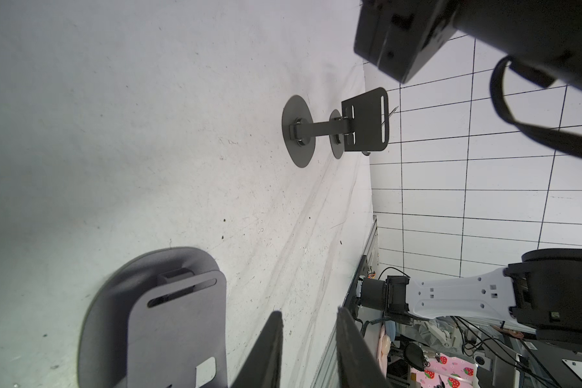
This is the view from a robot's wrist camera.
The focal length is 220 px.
Depth aside, aligning with the black stand at pixel (319,129) needs a move of 0.9 inches to the right and 1.4 inches up.
To line the gripper up with the folded stand at pixel (167,319), it needs to move 3.0 inches to the left.
To aim directly at the folded stand at pixel (167,319), the end effector must shift, in its own camera frame, down.
The scene depth at the folded stand at pixel (167,319) is 4.9 inches.
